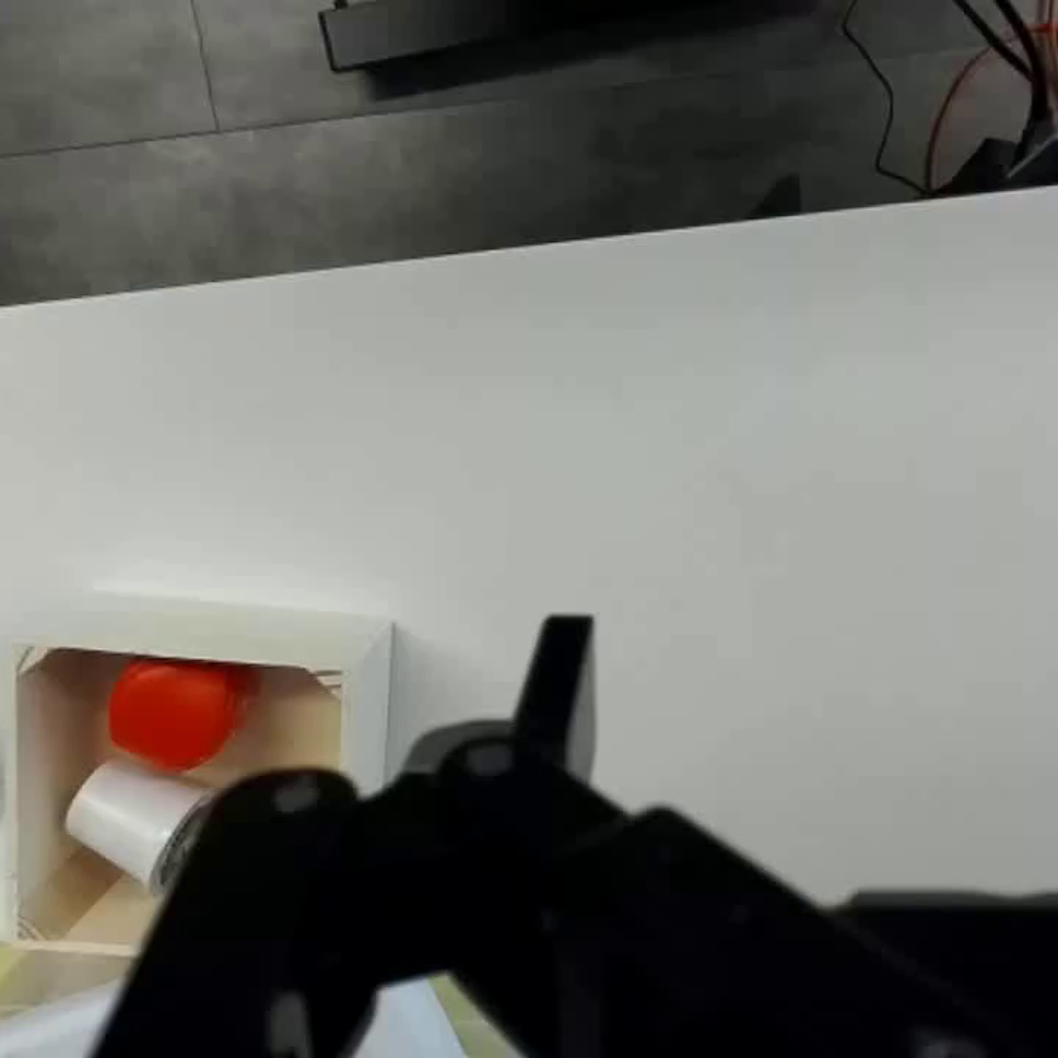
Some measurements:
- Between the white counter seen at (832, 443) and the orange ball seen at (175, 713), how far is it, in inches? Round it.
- My estimate is 11 in.
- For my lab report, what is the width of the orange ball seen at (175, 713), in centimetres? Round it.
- 5 cm or so.
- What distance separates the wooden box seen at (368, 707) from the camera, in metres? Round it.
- It's roughly 0.44 m from the lens.
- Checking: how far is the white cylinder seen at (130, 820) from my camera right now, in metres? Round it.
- Roughly 0.44 m from the viewpoint.
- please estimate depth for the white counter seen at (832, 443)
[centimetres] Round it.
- Looks like 46 cm.
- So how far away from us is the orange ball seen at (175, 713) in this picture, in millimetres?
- Looks like 430 mm.
